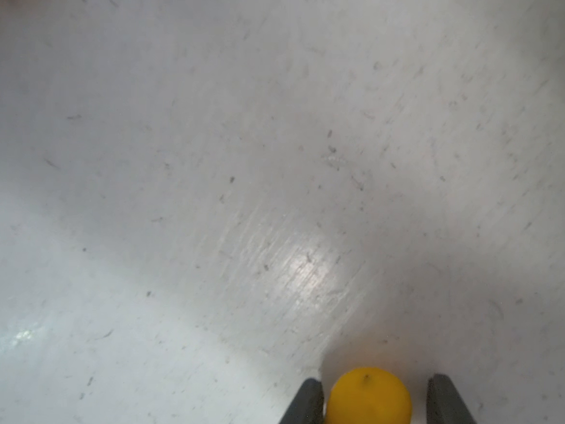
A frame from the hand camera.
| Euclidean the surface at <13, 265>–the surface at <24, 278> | 0.5 cm |
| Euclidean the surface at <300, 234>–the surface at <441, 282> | 4.0 cm |
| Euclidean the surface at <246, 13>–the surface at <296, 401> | 9.2 cm |
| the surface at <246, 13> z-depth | 8.4 cm |
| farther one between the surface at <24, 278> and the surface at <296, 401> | the surface at <24, 278> |
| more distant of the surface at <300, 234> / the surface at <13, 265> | the surface at <13, 265> |
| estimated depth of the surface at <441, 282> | 8.1 cm |
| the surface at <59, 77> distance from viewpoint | 10.2 cm |
